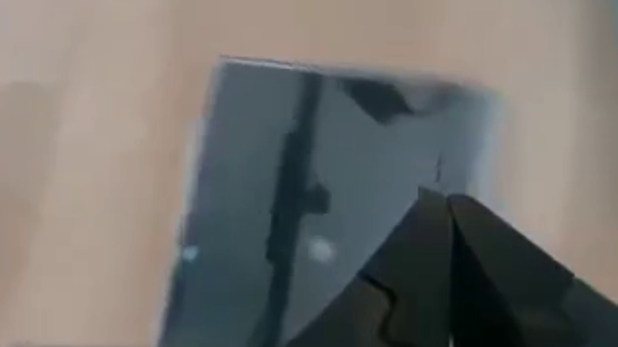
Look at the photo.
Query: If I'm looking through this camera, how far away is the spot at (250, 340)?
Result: Approximately 27.0 centimeters.
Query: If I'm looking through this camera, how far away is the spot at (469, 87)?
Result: Approximately 25.7 centimeters.
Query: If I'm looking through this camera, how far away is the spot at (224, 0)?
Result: Approximately 29.9 centimeters.
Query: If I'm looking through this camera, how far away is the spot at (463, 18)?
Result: Approximately 26.1 centimeters.
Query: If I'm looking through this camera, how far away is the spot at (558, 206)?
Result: Approximately 23.9 centimeters.
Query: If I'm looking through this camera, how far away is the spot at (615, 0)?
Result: Approximately 24.2 centimeters.
